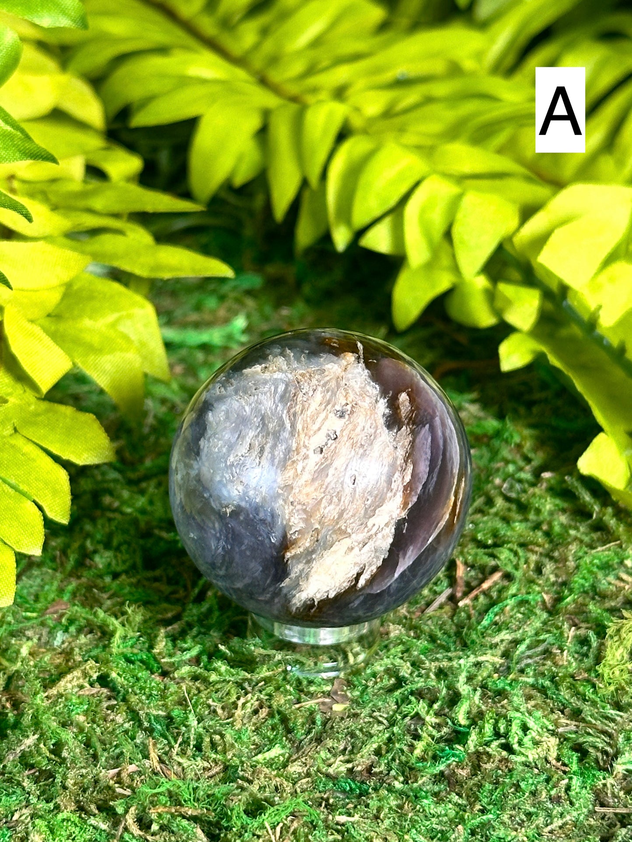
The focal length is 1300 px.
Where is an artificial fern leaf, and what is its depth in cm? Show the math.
Pixel: (147, 257)
Endpoints: (56, 242), (232, 272)
Apparent span = √((232 − 56)² + (272 − 242)²) = 179 px
Real span ≈ 4.1 cm
Distance = focal length × real span / apparent span = 1300 × 4.1 / 179 = 29.8 cm
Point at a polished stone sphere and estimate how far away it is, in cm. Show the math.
Pixel: (321, 479)
Endpoints: (174, 509), (468, 446)
Apparent span = √((468 − 174)² + (509 − 446)²) = 301 px
Real span ≈ 5.5 cm
Distance = focal length × real span / apparent span = 1300 × 5.5 / 301 = 23.8 cm
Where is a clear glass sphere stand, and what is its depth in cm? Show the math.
Pixel: (319, 646)
Endpoints: (249, 635), (374, 651)
Apparent span = √((374 − 249)² + (651 − 635)²) = 126 px
Real span ≈ 2.6 cm
Distance = focal length × real span / apparent span = 1300 × 2.6 / 126 = 26.8 cm
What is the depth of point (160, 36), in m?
0.353
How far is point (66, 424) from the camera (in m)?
0.272
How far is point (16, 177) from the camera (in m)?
0.306
